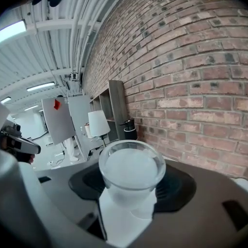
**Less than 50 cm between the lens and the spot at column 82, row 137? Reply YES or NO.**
NO.

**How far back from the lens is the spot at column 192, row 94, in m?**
About 0.223 m.

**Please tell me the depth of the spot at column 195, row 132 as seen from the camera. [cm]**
24.7 cm from the camera.

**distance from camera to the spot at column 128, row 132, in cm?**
Somewhere near 50.2 cm.

